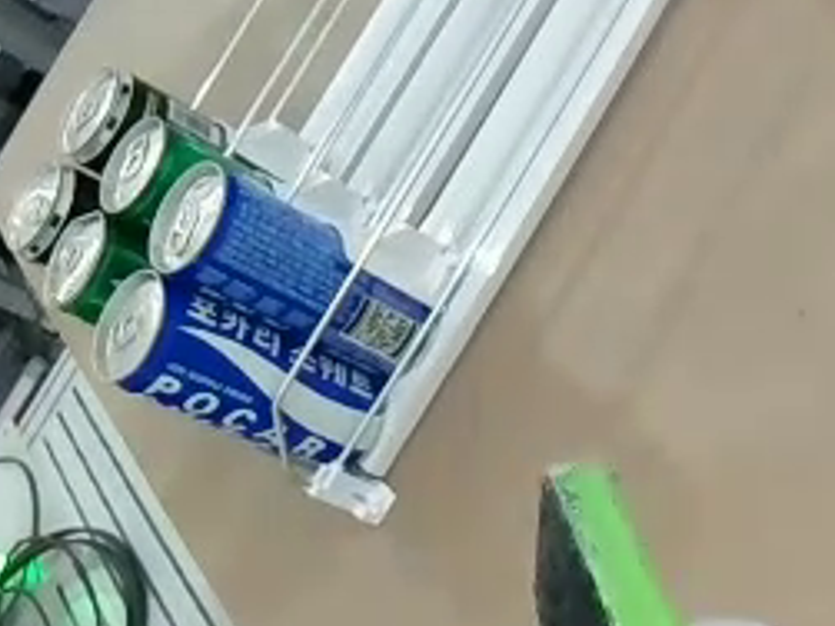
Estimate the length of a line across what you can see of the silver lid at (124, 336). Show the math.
True size ≈ 4.7 cm
Endpoints: (106, 373), (155, 275)
Size in pixels = √((155 - 106)² + (373 - 275)²) = 110 px
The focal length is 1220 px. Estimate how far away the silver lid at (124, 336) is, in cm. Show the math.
Depth = focal length · true size / size in pixels = 1220 · 4.7 / 110 = 52.1 cm
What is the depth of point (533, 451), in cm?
50.0
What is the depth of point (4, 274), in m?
2.986
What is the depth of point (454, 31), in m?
0.666
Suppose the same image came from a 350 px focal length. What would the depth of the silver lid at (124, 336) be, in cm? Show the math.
Depth = focal length · true size / size in pixels = 350 · 4.7 / 110 = 15.0 cm
